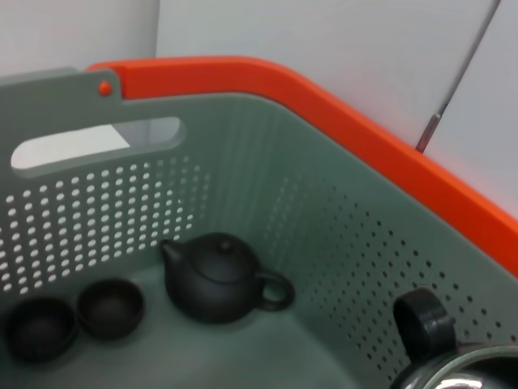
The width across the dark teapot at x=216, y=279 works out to 8.2 cm.
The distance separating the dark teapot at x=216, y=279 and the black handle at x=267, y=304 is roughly 6.1 cm.
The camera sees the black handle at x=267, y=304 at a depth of 40.9 cm.
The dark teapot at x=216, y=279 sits 37.1 cm from the camera.
